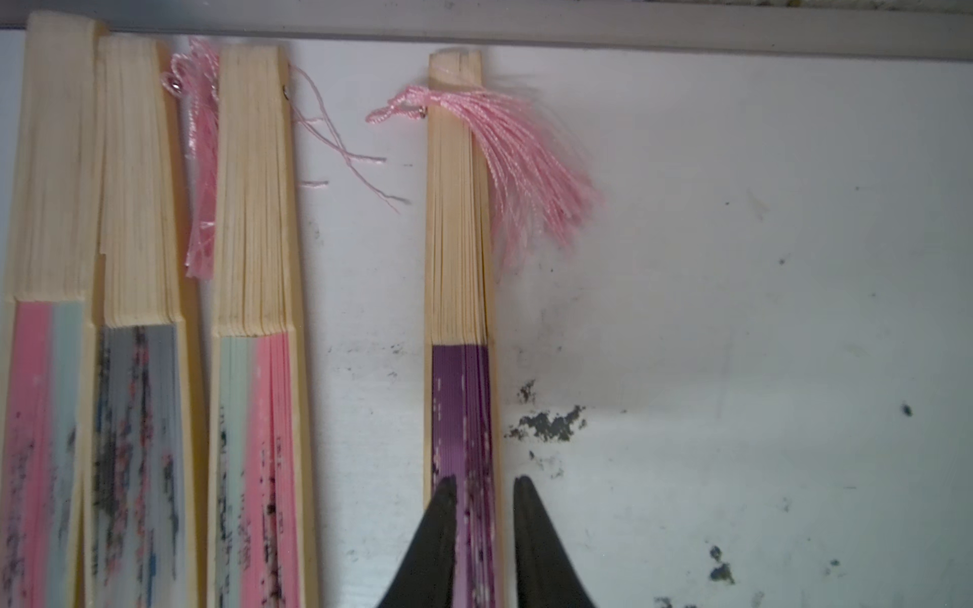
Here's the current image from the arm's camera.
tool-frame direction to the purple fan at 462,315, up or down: up
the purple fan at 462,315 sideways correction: left 0.9 centimeters
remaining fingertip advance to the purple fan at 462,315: 4.4 centimeters
